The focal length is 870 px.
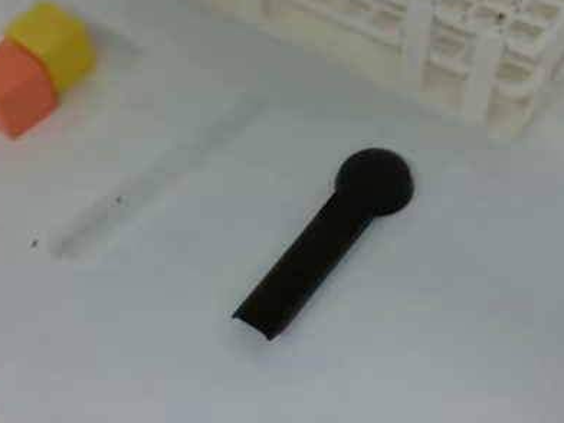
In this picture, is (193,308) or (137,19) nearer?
(193,308)

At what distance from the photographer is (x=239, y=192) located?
1.542 feet

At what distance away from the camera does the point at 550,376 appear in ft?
1.361

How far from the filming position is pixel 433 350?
0.421 meters

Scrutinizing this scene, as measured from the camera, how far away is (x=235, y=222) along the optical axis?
1.506 ft

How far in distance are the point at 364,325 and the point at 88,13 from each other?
0.904 ft

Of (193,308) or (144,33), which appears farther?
(144,33)

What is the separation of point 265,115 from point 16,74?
0.138 metres

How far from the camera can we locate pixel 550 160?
0.487 meters

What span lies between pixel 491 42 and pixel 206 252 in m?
0.177

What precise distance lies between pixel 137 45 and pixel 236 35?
60 millimetres

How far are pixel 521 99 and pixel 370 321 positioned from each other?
0.479 feet

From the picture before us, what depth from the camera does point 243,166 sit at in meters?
0.480

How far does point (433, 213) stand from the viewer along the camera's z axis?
465 millimetres

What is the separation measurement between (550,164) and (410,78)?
0.089 m

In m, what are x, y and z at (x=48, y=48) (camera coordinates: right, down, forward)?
(-0.129, -0.090, 0.487)

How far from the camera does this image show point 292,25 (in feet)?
1.747

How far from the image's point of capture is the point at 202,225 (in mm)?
458

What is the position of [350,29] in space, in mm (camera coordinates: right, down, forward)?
(39, -104, 512)

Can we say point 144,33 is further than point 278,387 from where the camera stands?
Yes

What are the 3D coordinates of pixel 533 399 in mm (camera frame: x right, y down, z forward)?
(116, 87, 408)
